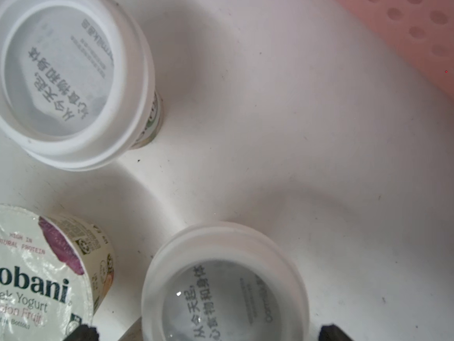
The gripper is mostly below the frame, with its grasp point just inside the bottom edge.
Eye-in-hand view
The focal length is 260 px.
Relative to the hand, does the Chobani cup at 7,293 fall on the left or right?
Confirmed: left.

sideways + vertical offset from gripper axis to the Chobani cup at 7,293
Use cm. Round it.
Go 10 cm left and 2 cm down.

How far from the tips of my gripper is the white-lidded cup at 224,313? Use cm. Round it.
About 2 cm.

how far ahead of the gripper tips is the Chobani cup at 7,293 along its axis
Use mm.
I'd say 40 mm.

